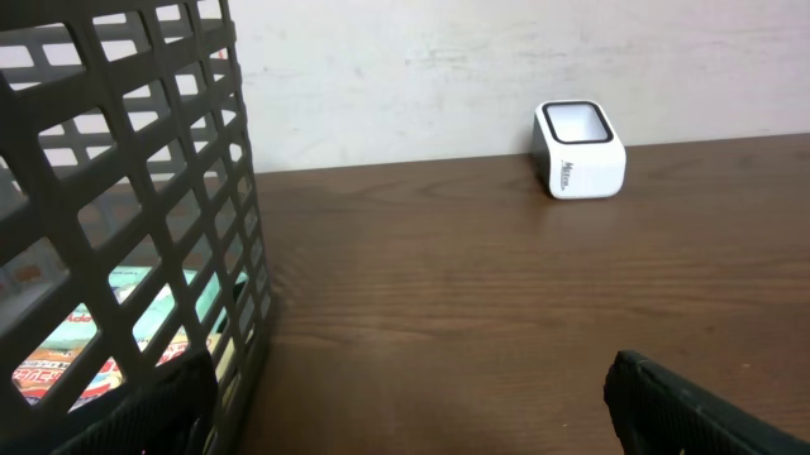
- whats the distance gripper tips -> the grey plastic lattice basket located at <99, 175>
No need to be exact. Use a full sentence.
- The gap between the jaw tips and the grey plastic lattice basket located at <99, 175> is about 11 cm.
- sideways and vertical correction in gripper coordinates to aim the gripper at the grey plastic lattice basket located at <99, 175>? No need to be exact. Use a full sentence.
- The in-plane displacement from the gripper axis to the grey plastic lattice basket located at <99, 175> amounts to 9 cm to the left and 3 cm up.
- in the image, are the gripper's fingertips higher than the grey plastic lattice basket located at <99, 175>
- No.
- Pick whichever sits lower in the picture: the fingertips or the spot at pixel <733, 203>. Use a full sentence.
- In the picture, the fingertips appear lower than the spot at pixel <733, 203>.
